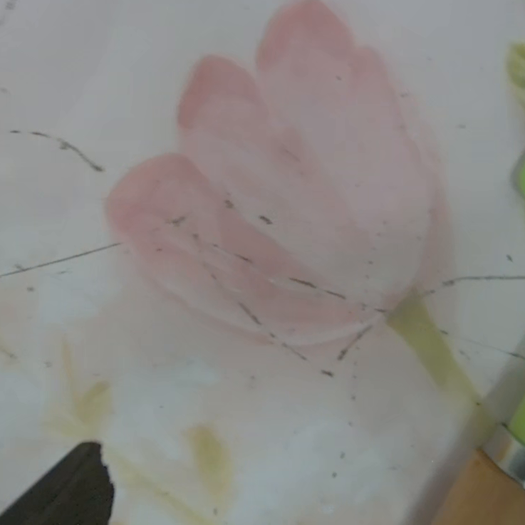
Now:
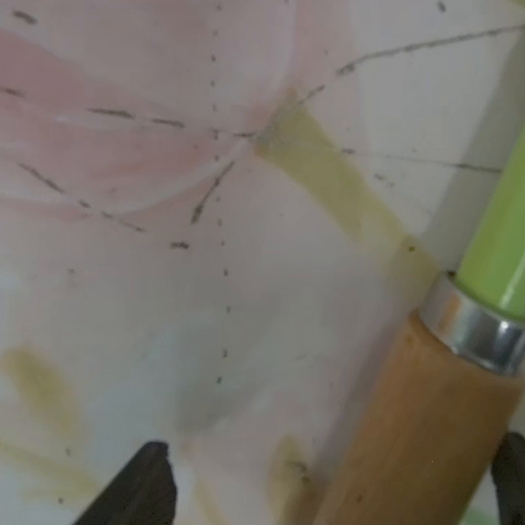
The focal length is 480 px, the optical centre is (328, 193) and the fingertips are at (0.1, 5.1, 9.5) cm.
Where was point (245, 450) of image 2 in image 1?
out of view
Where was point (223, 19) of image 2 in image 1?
[380, 242]
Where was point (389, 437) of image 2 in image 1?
out of view
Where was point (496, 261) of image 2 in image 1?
out of view
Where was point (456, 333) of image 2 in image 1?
[508, 462]
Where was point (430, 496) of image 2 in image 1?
out of view
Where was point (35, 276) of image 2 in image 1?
[228, 376]
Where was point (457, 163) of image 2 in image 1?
[512, 352]
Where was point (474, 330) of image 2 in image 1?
[519, 463]
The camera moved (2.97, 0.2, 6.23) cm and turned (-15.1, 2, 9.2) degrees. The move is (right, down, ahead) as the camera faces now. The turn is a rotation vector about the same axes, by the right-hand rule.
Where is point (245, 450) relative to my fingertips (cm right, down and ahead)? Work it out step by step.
In image 1: out of view, so can't triangulate
Estimated depth: about 10.5 cm
Right of the camera: about -1.8 cm
Down from the camera: about 5.3 cm
Offset = (right, down, depth) - fingertips = (-1.8, 5.3, 10.5) - (0.1, 5.1, 9.5) = (-1.9, 0.2, 1.0) cm
Between the fingers? maybe
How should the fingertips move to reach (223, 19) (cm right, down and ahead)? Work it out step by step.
In image 1: (380, 242)
Lens distortion: small
Corrected for the turn = (380, 242) rotated by (15.1, -2, -9.2) degrees = (360, 108)
Parallax in x = 360 - 223 = 137 px
Pixels from centre = 360 - 328 = 32 px
Depth = (focal length * move right - pixels from centre * move ahead) / parallax = (480 * 2.97 - 32 * 6.23) / 137 = (1425.6 - 199.36) / 137 = 1226.24 / 137 = 9.0 cm
Right of the camera: about -2.0 cm
Down from the camera: about -3.0 cm
Offset = (right, down, depth) - fingertips = (-2.0, -3.0, 9.0) - (0.1, 5.1, 9.5) = (-2.1, -8.1, -0.5) cm
Between the fingers? no
